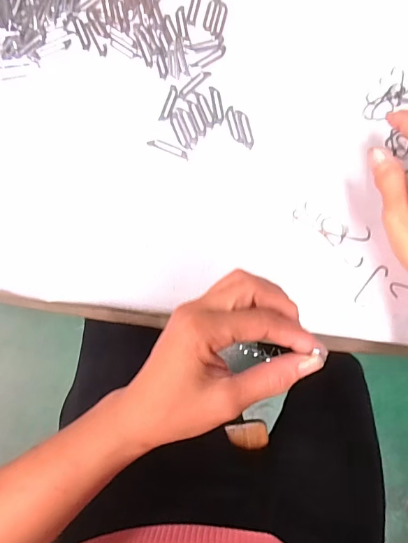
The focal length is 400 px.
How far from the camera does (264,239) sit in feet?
1.174

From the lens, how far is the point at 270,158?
36.7 cm

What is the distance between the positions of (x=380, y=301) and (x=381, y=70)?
0.726ft

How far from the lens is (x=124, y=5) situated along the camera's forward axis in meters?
0.380

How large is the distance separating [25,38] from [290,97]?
0.253 m

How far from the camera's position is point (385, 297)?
352 millimetres

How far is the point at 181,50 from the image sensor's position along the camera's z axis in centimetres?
37.9

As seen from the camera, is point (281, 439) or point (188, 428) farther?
point (281, 439)

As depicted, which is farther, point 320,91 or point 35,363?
point 35,363

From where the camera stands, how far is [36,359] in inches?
43.30

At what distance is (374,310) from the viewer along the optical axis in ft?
1.144

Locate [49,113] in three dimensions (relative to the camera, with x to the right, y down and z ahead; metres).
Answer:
(-0.143, -0.146, 0.370)

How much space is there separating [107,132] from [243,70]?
0.462ft

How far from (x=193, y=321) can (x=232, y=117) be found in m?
0.227

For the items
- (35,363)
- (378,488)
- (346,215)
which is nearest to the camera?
(346,215)

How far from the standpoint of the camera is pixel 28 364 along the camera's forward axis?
3.613 ft

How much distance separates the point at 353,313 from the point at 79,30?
364 millimetres

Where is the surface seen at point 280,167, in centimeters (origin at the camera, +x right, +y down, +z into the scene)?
(7.0, -9.6, 36.7)

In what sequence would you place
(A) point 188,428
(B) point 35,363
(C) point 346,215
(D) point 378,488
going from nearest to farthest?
(A) point 188,428 → (C) point 346,215 → (D) point 378,488 → (B) point 35,363

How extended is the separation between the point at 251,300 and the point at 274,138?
0.195m

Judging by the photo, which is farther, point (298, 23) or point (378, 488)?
point (378, 488)

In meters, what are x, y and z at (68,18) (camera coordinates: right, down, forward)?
(-0.129, -0.240, 0.379)

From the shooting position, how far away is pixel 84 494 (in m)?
0.238
